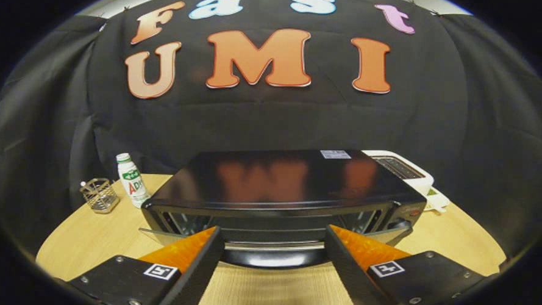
The spot at [327, 96] — depth?
Roughly 74.5 centimeters.

depth of the spot at [156, 163]
Around 92.3 centimeters.

Which has more distance from the camera: the light wooden round tabletop near [269, 301] or the green label near [131, 180]?
The green label is the farther one.

Is the white appliance near [409, 169] less than 85 centimeters away from where the picture was taken? Reply YES or NO.
YES

How far does the spot at [391, 122] lie from the point of view of this shot?
I'd say 74.5 centimeters.

Quick one: the spot at [341, 67] or the spot at [275, 169], which is farther out from the camera?
The spot at [341, 67].

